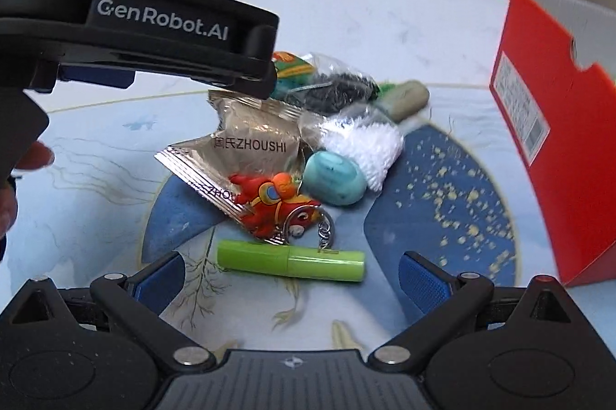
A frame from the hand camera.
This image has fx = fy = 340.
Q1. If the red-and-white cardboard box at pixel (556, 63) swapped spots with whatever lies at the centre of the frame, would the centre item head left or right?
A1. Right

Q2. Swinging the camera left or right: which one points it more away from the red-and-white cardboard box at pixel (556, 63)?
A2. Left

